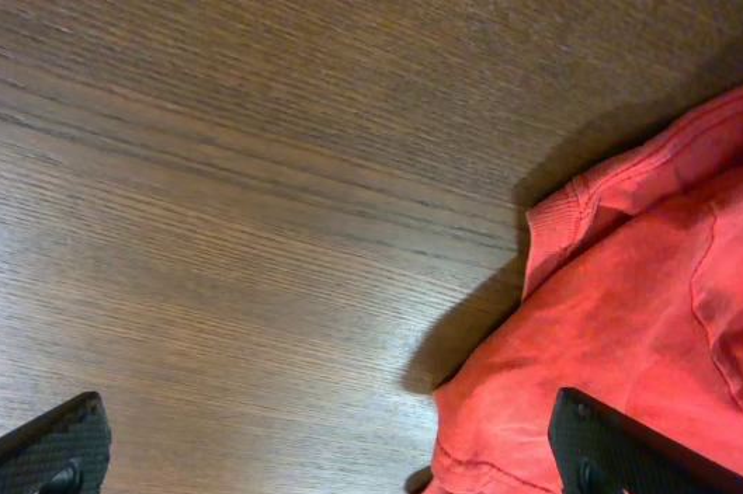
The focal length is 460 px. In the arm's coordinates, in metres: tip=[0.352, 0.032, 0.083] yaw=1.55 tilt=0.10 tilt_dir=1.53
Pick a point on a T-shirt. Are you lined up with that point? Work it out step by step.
T-shirt: at (645, 322)
Spot straight below the gripper: (308, 233)
Error right in the image ≈ 0.130 m
Error up in the image ≈ -0.029 m
Image right, in the arm's axes = (cos(yaw), sin(yaw)) = (cos(1.55), sin(1.55)) = (0.021, 1.000)
Image up, in the arm's axes = (-sin(yaw), cos(yaw)) = (-1.000, 0.021)
Move = error right × image right + error up × image up = 0.130 × (0.021, 1.000) + (-0.029) × (-1.000, 0.021) = (0.032, 0.129) m
New position = tip + move = (0.352, 0.032) + (0.032, 0.129) = (0.384, 0.161) m
Distance to move = √(0.032² + 0.129²) = 0.133 m
Lined up (within 0.02 m)? 0.133 ≥ 0.02, so no
